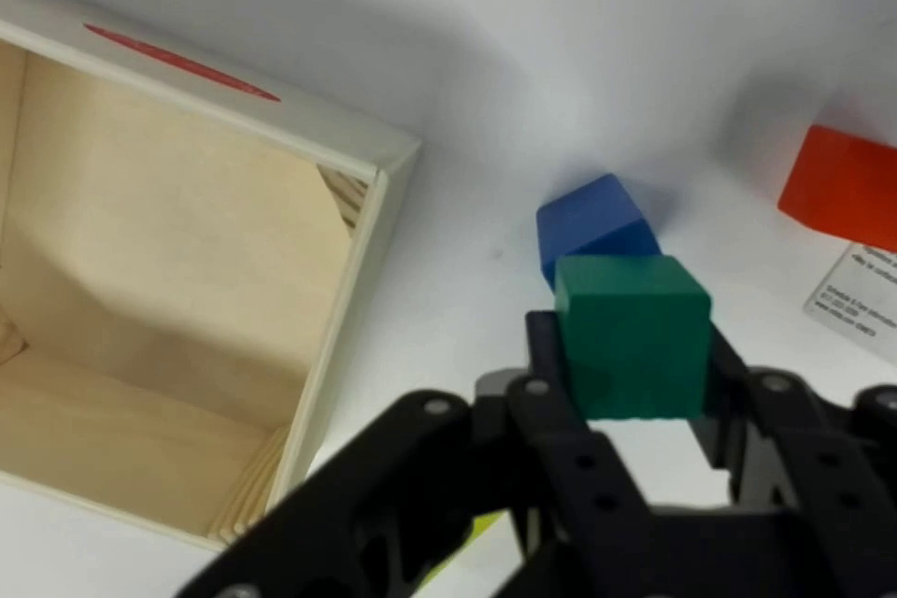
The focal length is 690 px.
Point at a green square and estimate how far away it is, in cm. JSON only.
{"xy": [633, 305], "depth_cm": 14.0}
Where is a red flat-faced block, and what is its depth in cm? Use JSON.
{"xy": [861, 183], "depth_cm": 19.6}
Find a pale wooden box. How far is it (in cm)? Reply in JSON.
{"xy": [148, 199], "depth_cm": 23.8}
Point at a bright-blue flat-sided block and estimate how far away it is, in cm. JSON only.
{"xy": [591, 222], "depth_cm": 19.0}
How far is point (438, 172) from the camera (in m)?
0.231
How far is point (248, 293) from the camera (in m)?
0.248
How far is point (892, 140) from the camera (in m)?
0.219
